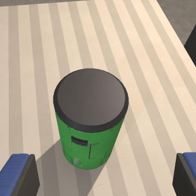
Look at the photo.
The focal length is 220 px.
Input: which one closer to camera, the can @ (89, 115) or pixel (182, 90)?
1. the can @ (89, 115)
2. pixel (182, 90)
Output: 1. the can @ (89, 115)
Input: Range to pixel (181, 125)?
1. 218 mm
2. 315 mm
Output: 2. 315 mm
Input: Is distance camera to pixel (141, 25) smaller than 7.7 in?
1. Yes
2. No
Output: 2. No
